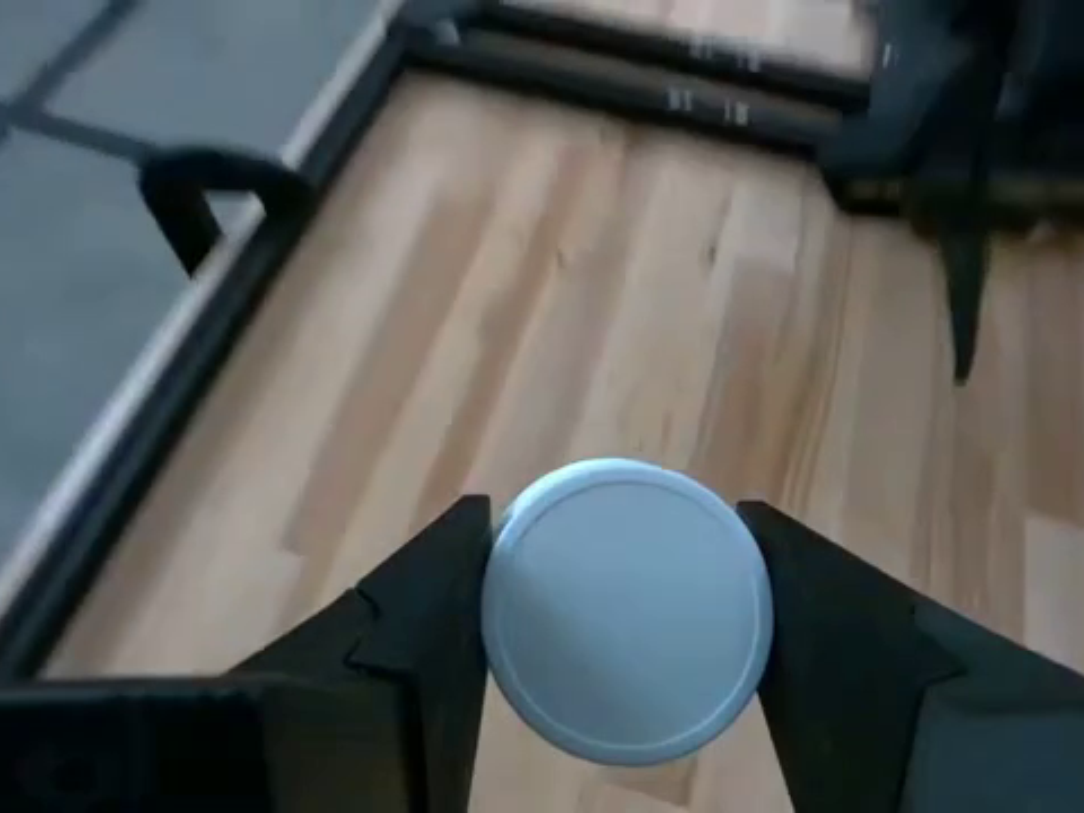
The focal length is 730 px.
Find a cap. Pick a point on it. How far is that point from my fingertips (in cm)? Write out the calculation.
Where the fingertips would meet: pixel (626, 541), depth ≈ 11.0 cm
Cap: pixel (626, 583), depth ≈ 8.8 cm
Ahead = object depth - fingertip depth = 8.8 - 11.0 = -2.2 cm
Right of the fingertips ≈ -0.2 cm
Down from the fingertips ≈ 0.1 cm
Total distance = sqrt(ahead^2 + right^2 + down^2) = sqrt((-2.2)^2 + (-0.2)^2 + 0.1^2) = 2.2 cm
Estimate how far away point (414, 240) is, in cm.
42.9
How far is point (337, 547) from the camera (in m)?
0.341
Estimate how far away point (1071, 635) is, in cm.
33.2
